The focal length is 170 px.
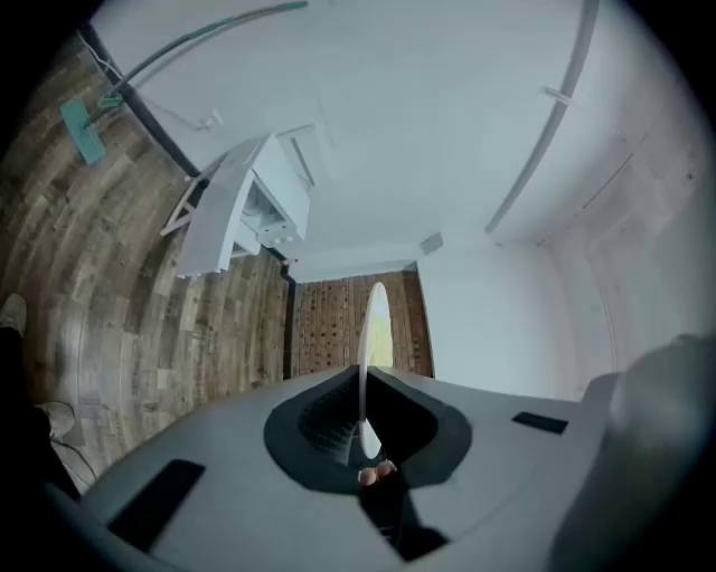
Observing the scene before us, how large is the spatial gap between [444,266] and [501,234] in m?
0.659

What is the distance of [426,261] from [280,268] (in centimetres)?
146.4

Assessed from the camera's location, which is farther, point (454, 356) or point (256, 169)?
point (454, 356)

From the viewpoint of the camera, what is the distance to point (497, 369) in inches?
43.92

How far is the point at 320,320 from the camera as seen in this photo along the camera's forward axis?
1.622m

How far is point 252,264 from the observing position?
1.269 metres

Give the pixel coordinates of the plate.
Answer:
(375,323)

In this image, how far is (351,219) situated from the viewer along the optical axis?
3.962 ft

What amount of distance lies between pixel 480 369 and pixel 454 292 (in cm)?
70.4

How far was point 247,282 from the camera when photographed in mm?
1203

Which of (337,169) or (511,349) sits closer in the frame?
(337,169)

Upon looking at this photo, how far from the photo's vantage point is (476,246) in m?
1.415

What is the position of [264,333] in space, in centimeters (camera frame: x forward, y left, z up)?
(131.7, 82.0, -42.8)

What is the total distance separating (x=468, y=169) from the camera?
79.4 cm

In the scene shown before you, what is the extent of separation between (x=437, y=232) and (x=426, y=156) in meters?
0.767

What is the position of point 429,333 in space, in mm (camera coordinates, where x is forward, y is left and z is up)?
(1336, -587, -418)

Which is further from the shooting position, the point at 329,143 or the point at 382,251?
the point at 382,251

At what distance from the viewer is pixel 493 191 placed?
36.62 inches
